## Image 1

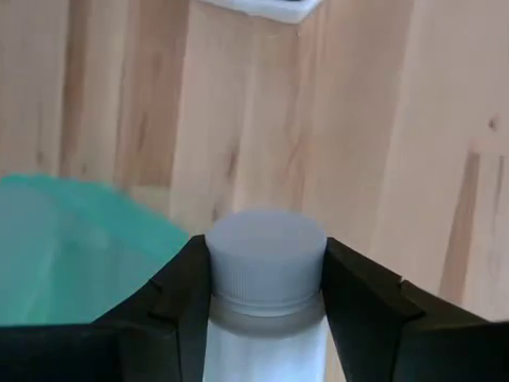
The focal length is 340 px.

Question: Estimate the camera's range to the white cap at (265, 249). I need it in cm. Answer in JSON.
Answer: {"value_cm": 9}

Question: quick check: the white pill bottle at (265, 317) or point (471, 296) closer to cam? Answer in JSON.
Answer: {"value": "white pill bottle at (265, 317)"}

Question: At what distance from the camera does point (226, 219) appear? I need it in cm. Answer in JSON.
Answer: {"value_cm": 10}

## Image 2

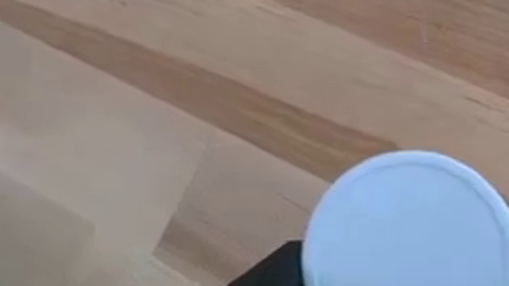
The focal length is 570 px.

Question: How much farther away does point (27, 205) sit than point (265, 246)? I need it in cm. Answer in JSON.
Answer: {"value_cm": 3}

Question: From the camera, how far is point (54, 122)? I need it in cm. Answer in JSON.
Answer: {"value_cm": 20}

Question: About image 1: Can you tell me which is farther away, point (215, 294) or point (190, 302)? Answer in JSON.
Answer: {"value": "point (215, 294)"}

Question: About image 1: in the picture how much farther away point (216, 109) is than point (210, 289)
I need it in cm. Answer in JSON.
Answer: {"value_cm": 12}

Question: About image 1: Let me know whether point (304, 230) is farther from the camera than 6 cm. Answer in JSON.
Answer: {"value": true}

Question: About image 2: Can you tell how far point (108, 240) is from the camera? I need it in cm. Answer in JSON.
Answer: {"value_cm": 18}

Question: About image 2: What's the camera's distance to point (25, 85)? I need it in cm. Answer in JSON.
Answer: {"value_cm": 21}

